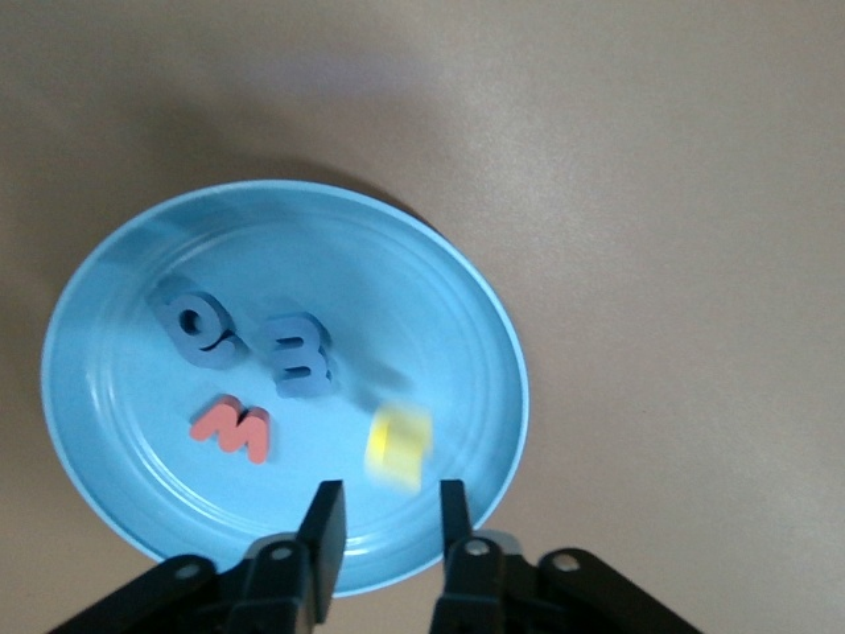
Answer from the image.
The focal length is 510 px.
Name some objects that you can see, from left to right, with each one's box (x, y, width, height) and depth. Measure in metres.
blue plate: [42, 181, 486, 415]; 0.215 m
blue foam letter: [156, 292, 84, 77]; 0.213 m
red foam letter: [190, 395, 79, 69]; 0.225 m
blue foam letter: [264, 313, 67, 85]; 0.215 m
yellow block: [366, 404, 67, 89]; 0.219 m

